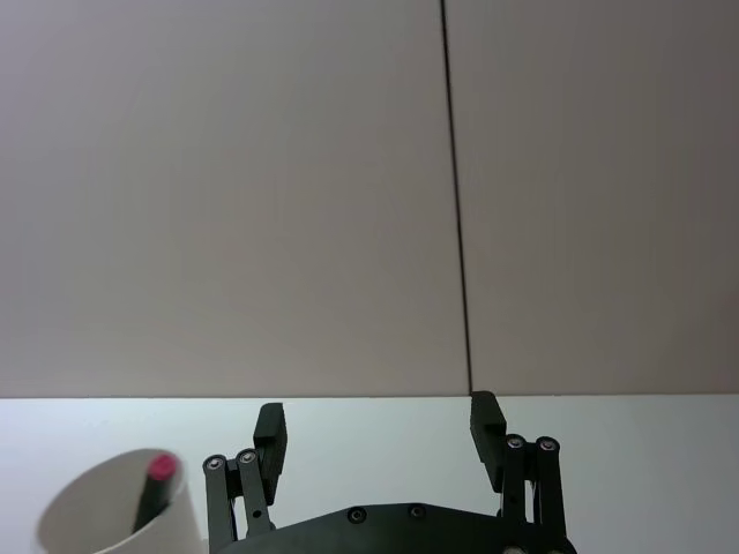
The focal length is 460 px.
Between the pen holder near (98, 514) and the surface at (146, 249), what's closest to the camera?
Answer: Should be the pen holder near (98, 514).
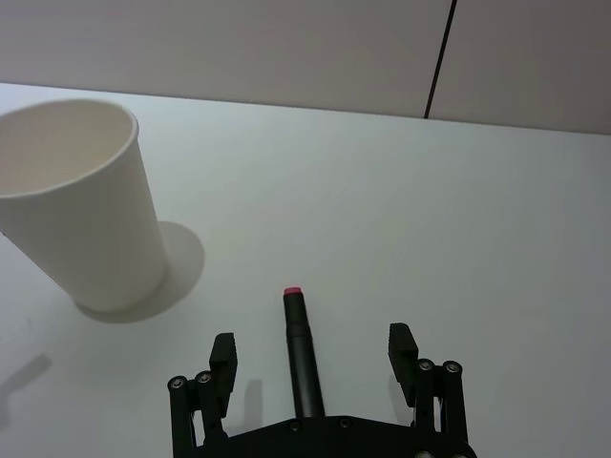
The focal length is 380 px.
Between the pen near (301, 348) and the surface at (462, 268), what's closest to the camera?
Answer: Should be the pen near (301, 348).
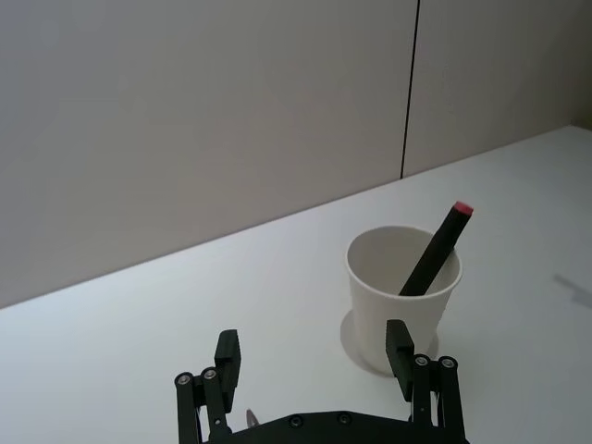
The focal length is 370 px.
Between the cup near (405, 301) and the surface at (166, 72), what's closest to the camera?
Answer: Should be the cup near (405, 301).
